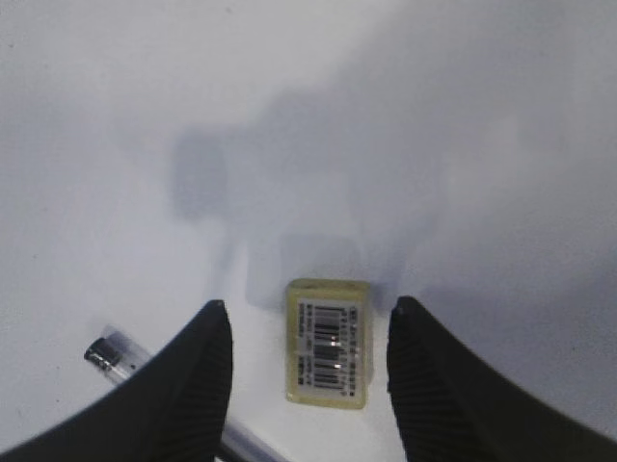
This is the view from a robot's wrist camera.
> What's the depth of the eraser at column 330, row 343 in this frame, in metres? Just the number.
0.124
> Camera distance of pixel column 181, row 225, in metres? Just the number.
0.144
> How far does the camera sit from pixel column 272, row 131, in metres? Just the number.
0.136
